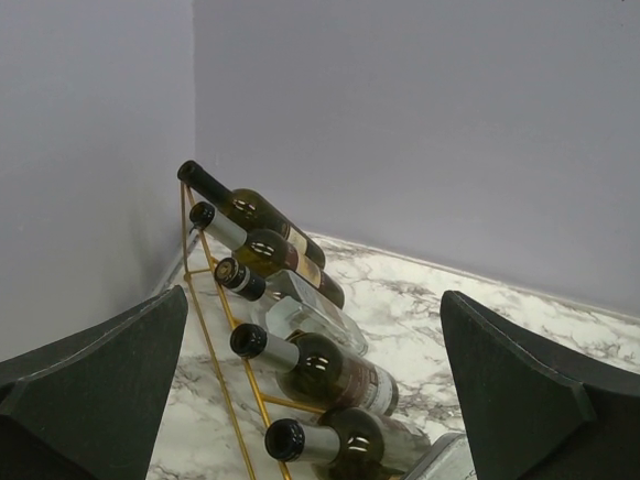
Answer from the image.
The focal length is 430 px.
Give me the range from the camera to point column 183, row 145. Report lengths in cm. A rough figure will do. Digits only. 73
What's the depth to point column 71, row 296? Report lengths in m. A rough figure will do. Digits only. 0.50
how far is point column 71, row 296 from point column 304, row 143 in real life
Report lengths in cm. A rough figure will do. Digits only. 43
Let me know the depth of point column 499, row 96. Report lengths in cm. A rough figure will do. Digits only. 64
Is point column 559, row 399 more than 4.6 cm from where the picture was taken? yes
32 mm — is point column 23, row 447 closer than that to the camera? no
